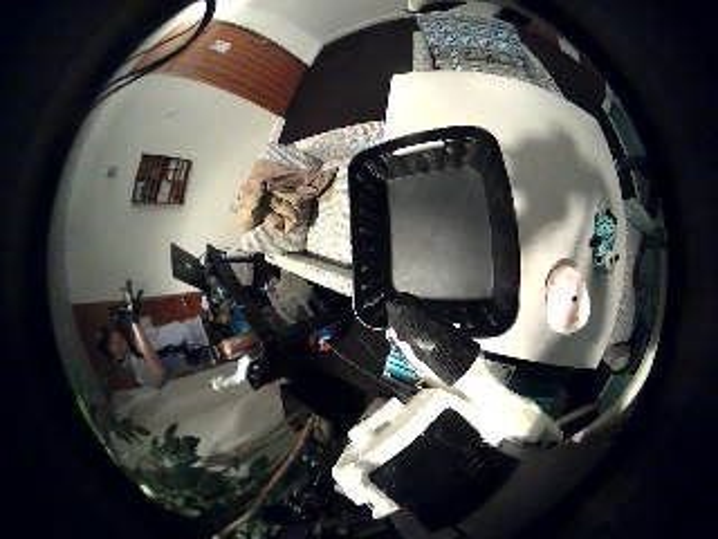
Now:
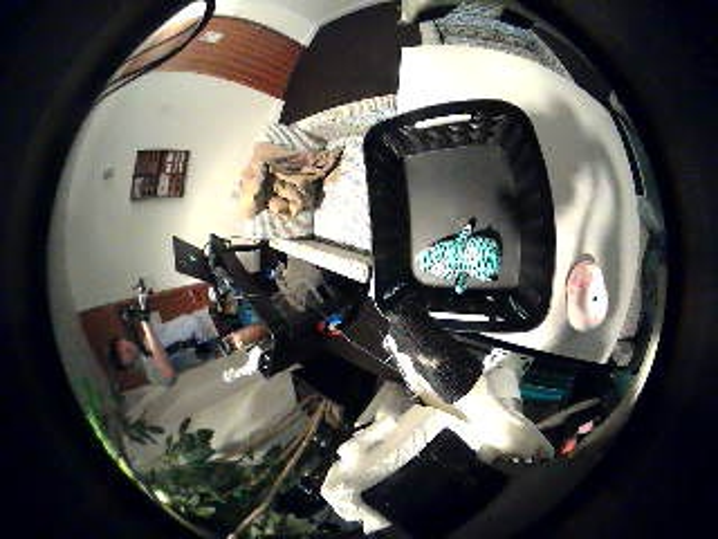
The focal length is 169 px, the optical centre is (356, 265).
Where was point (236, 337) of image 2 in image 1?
[227, 345]
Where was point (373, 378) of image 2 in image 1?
[361, 395]
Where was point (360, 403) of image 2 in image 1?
[348, 419]
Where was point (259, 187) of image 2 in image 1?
[256, 203]
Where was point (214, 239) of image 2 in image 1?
[210, 249]
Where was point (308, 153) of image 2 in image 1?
[304, 173]
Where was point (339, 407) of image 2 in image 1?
[328, 423]
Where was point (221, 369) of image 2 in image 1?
[209, 377]
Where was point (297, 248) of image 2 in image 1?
[290, 262]
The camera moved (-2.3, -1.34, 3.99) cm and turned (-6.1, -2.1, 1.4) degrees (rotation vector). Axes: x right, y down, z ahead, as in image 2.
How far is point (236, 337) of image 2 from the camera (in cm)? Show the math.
In image 1: (227, 345)
Lens distortion: too large to triangulate
Estimated depth ≈ 55.9 cm
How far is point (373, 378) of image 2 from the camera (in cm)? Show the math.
In image 1: (361, 395)
Lens distortion: too large to triangulate
Estimated depth ≈ 142.3 cm
